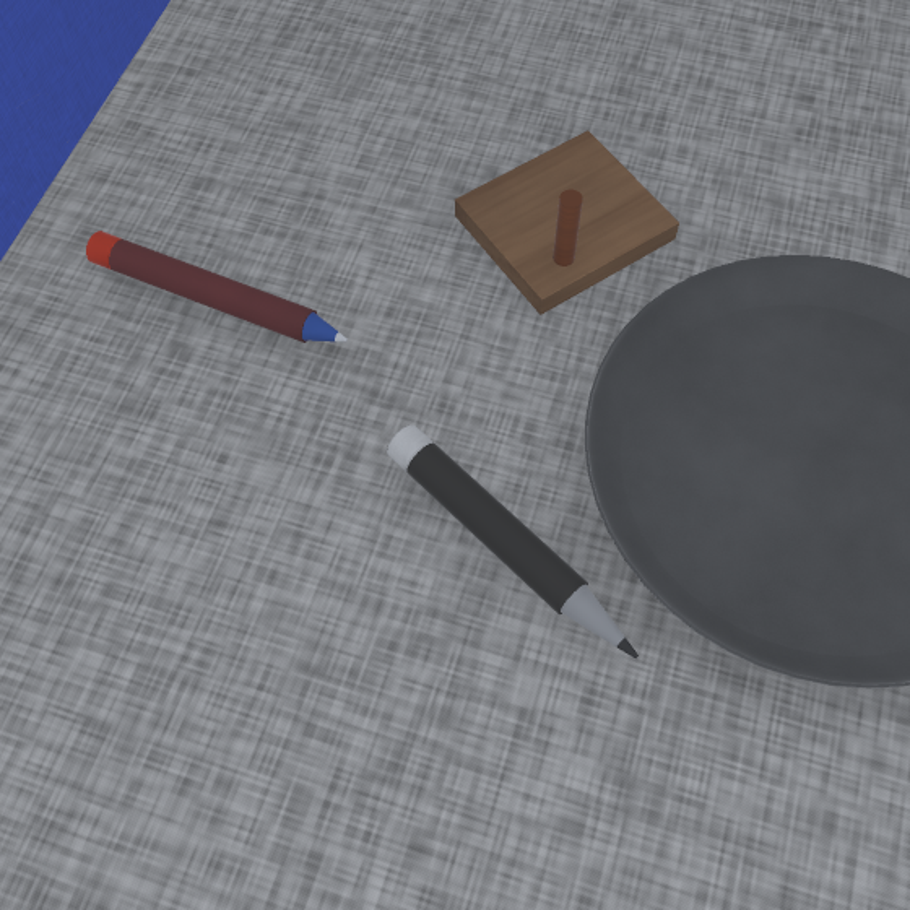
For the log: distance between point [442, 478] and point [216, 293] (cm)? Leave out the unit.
15.3

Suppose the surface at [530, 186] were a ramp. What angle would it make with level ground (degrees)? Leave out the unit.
0

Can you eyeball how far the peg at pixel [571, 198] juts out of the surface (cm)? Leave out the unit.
4.4

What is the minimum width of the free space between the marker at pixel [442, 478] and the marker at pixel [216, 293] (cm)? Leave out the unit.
5.9

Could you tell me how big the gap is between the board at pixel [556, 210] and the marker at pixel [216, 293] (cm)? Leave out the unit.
9.0

